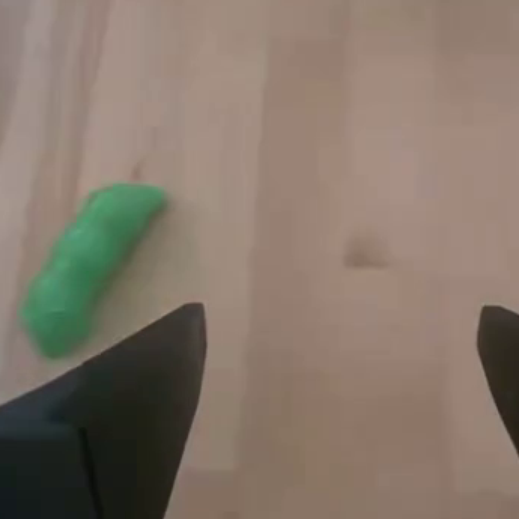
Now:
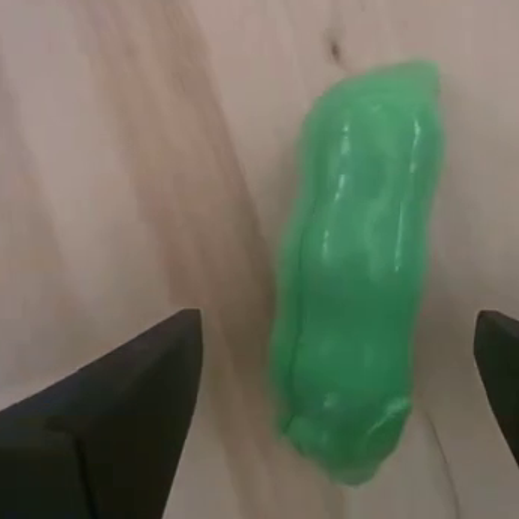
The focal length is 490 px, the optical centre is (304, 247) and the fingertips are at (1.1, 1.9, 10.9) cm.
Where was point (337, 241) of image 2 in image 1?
[72, 245]
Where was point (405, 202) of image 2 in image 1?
[107, 236]
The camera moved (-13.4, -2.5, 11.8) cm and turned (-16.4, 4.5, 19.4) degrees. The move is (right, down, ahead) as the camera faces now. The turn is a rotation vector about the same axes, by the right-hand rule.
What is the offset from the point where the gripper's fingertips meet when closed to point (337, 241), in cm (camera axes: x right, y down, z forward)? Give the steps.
Same point in image 1: (72, 245)
Lens distortion: small
Without the rotation = (72, 245) rotated by (16.4, -4.5, -19.4) degrees = (7, 191)
Shift in x = 7 - 337 = -330 px
Pixels from centre = 7 - 304 = -297 px
Depth = (focal length × move right - pixels from centre × move ahead) / shift = (490 × (-13.4) - (-297) × 11.8) / (-330) = (-6566 - (-3504.6)) / (-330) = -3061.4 / (-330) = 9.3 cm
Right of the camera = (x - centre x) × depth / focal length = (337 - 304) × 9.3 / 490 = 0.6 cm
Down from the camera = (y - centre y) × depth / focal length = (241 - 247) × 9.3 / 490 = -0.1 cm
From the fingertips = (right, down, depth) - fingertips = (0.6, -0.1, 9.3) - (1.1, 1.9, 10.9) = (-0.5, -2.0, -1.6) cm
Is that point where the fingertips would close? no
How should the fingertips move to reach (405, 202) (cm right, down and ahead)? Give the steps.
Same point in image 1: (107, 236)
Lens distortion: small
Without the rotation = (107, 236) rotated by (16.4, -4.5, -19.4) degrees = (38, 170)
Shift in x = 38 - 405 = -367 px
Pixels from centre = 38 - 304 = -266 px
Depth = (focal length × move right - pixels from centre × move ahead) / shift = (490 × (-13.4) - (-266) × 11.8) / (-367) = (-6566 - (-3138.8)) / (-367) = -3427.2 / (-367) = 9.3 cm
Right of the camera = (x - centre x) × depth / focal length = (405 - 304) × 9.3 / 490 = 1.9 cm
Down from the camera = (y - centre y) × depth / focal length = (202 - 247) × 9.3 / 490 = -0.9 cm
From the fingertips = (right, down, depth) - fingertips = (1.9, -0.9, 9.3) - (1.1, 1.9, 10.9) = (0.8, -2.8, -1.6) cm
Is that point where the fingertips would close? no
